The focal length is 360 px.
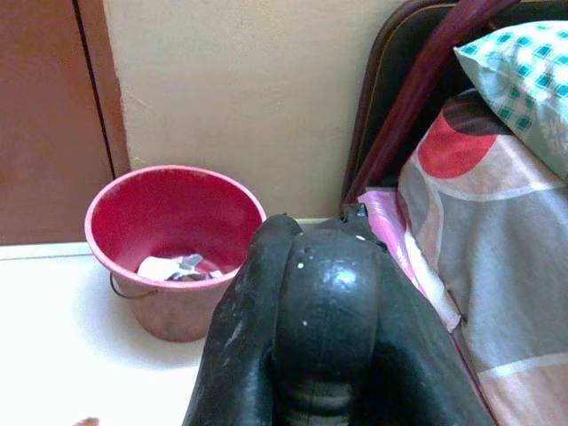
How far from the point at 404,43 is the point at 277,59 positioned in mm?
203

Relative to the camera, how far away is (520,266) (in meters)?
0.417

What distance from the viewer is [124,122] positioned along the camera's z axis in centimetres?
64.0

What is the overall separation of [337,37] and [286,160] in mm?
264

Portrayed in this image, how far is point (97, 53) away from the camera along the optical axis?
0.540 m

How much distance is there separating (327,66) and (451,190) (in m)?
0.294

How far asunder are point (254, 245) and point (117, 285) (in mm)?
682

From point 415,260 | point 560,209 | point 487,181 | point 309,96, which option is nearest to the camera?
point 560,209

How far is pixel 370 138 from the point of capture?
2.208 feet

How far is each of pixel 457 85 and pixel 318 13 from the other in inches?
9.37

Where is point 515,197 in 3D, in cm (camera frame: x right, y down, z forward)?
(27.7, -1.2, 42.7)

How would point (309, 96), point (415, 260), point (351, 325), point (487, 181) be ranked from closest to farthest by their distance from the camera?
point (351, 325)
point (487, 181)
point (415, 260)
point (309, 96)

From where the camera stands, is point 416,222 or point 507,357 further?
point 416,222

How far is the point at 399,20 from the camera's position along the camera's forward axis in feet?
1.765

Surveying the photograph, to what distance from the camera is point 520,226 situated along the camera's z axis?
1.377ft

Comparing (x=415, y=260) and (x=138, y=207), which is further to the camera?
(x=138, y=207)

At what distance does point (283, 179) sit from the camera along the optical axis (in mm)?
804

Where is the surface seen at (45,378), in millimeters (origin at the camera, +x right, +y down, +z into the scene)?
(-438, 315, 658)

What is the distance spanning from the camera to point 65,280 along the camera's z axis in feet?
2.559

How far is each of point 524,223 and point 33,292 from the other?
891mm

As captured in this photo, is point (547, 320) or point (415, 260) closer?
point (547, 320)

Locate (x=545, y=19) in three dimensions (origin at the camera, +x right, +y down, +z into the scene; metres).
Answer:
(0.357, -0.256, 0.490)

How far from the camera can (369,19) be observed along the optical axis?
57.1 cm
